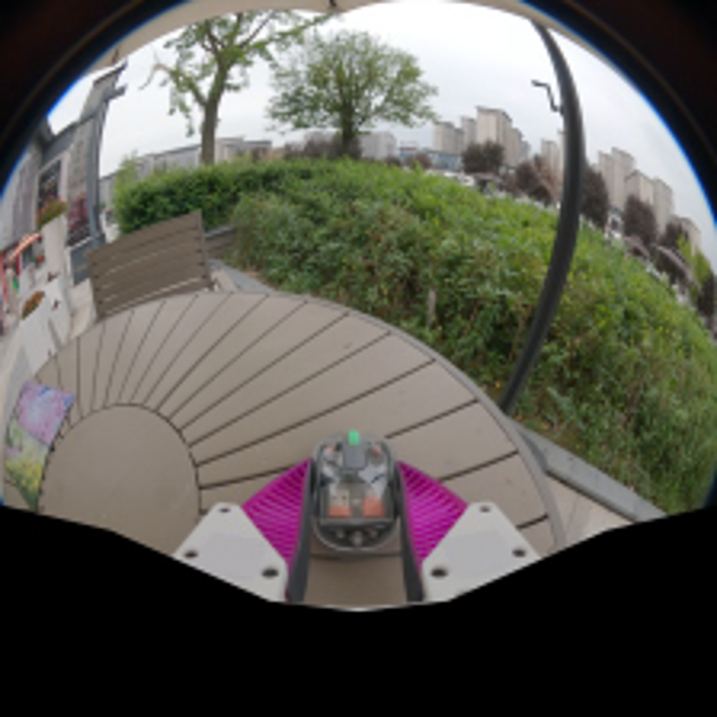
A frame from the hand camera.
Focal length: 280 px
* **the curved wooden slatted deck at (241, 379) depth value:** 288 mm
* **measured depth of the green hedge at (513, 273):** 1144 mm
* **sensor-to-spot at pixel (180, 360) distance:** 306 mm
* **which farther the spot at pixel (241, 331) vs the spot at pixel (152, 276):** the spot at pixel (152, 276)
